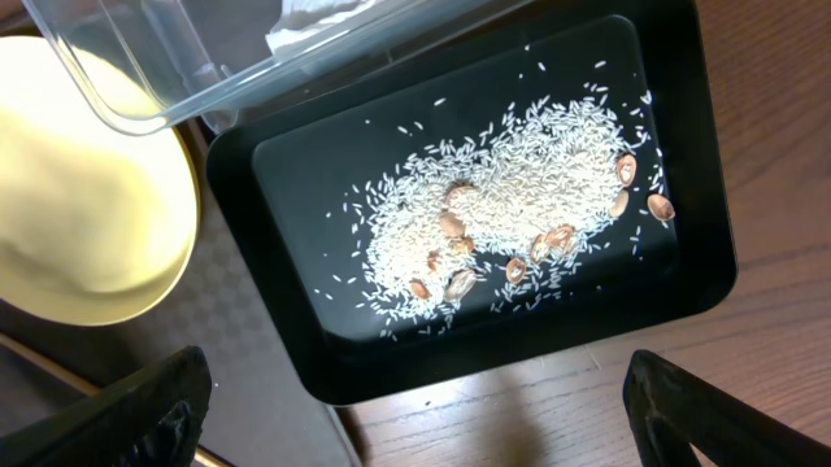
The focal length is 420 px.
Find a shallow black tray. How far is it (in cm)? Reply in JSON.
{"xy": [287, 161], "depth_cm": 27.4}
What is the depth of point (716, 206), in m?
0.239
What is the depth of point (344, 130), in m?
0.267
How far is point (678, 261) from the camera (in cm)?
27.6
